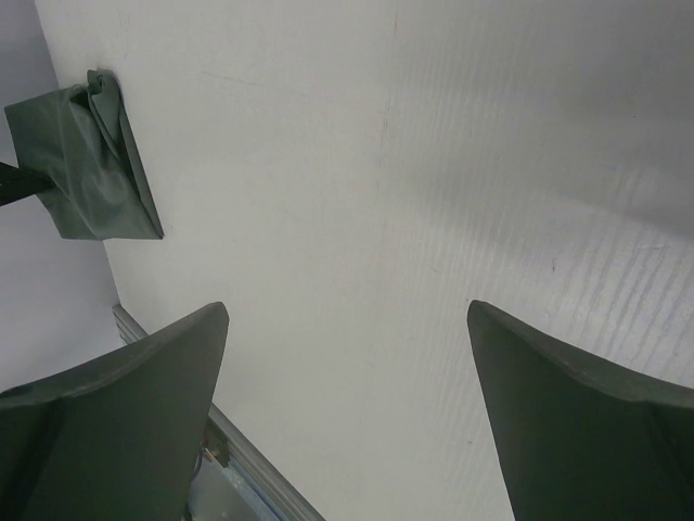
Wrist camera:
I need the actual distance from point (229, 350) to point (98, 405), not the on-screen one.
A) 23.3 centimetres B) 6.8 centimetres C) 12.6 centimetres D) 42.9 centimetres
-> D
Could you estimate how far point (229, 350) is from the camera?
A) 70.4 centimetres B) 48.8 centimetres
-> B
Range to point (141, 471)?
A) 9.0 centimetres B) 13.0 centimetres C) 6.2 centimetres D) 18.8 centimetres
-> A
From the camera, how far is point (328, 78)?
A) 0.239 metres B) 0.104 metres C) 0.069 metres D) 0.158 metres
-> A
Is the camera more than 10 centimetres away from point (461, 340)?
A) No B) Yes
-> B
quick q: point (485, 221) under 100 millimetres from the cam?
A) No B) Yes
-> A
